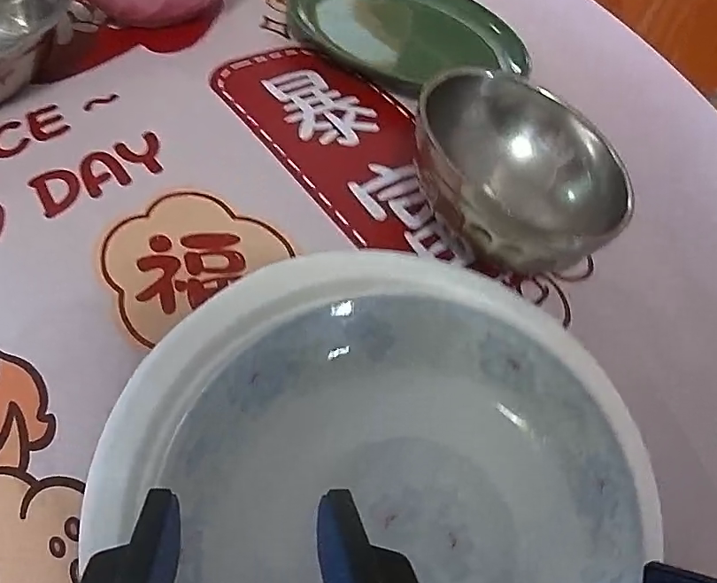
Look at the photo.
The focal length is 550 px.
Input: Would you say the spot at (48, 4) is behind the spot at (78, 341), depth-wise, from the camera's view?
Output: yes
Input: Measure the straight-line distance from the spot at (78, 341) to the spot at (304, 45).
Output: approximately 25.1 centimeters
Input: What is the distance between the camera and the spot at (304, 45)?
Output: approximately 34.4 centimeters
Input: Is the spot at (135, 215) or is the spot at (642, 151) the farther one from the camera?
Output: the spot at (642, 151)
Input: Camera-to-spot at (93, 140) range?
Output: approximately 25.8 centimeters
